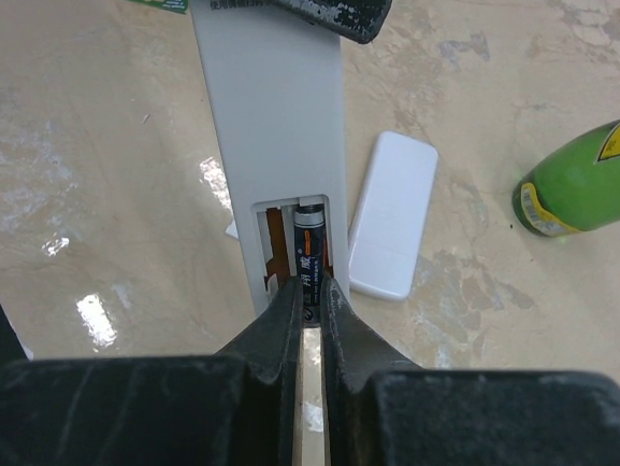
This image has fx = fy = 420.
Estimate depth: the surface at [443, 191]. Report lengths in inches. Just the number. 14.0
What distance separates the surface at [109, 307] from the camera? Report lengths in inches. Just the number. 11.4
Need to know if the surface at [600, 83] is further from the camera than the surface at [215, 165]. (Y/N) Y
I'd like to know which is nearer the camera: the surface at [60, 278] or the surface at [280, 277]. surface at [280, 277]
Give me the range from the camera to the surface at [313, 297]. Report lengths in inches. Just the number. 5.6
